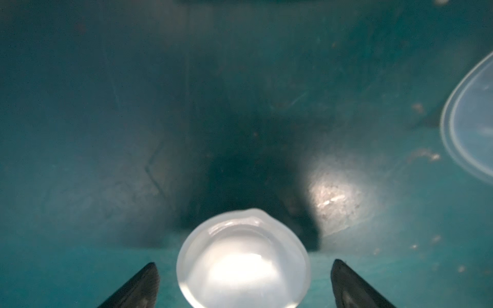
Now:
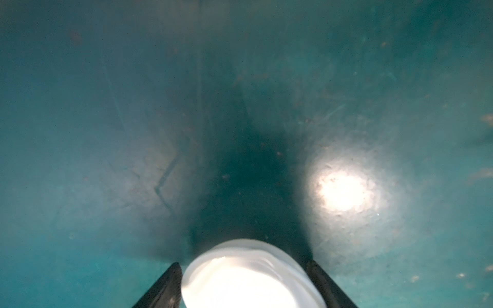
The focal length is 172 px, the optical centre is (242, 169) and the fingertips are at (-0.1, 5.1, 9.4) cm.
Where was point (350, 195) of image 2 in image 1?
[316, 172]
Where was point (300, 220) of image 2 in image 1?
[275, 196]
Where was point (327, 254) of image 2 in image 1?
[300, 228]
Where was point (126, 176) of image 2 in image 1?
[119, 155]
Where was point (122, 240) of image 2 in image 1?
[111, 220]
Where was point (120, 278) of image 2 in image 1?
[105, 262]
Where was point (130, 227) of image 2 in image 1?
[119, 206]
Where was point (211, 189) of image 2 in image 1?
[196, 167]
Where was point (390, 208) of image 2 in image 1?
[349, 184]
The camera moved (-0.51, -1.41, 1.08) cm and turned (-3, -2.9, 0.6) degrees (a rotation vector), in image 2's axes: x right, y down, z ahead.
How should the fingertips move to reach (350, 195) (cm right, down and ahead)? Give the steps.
Same point in image 1: (316, 172)
Lens distortion: small
Without the rotation = (316, 172) rotated by (3, 2.9, -0.6) degrees = (327, 162)
Disparity in y = 162 − 195 = -33 px
Pixels from centre = 162 − 169 = -7 px
Depth = (focal length × move down − pixels from centre × move ahead) / disparity = (172 × (-1.41) − (-7) × 1.08) / (-33) = (-242.52 − (-7.56)) / (-33) = -234.96 / (-33) = 7.1 cm
Right of the camera = (x − centre x) × depth / focal length = (350 − 242) × 7.1 / 172 = 4.5 cm
Down from the camera = (y − centre y) × depth / focal length = (195 − 169) × 7.1 / 172 = 1.1 cm
From the fingertips = (right, down, depth) − fingertips = (4.5, 1.1, 7.1) − (-0.1, 5.1, 9.4) = (4.6, -4.0, -2.3) cm
Between the fingers? no
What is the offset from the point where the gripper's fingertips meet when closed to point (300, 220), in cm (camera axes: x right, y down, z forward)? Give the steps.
Same point in image 1: (275, 196)
Lens distortion: small
Without the rotation = (275, 196) rotated by (3, 2.9, -0.6) degrees = (284, 187)
Disparity in y = 187 − 220 = -33 px
Pixels from centre = 187 − 169 = 18 px
Depth = (focal length × move down − pixels from centre × move ahead) / disparity = (172 × (-1.41) − 18 × 1.08) / (-33) = (-242.52 − 19.44) / (-33) = -261.96 / (-33) = 7.9 cm
Right of the camera ≈ 2.7 cm
Down from the camera ≈ 2.2 cm
From the fingertips = (right, down, depth) − fingertips = (2.7, 2.2, 7.9) − (-0.1, 5.1, 9.4) = (2.8, -2.9, -1.5) cm
Between the fingers? no
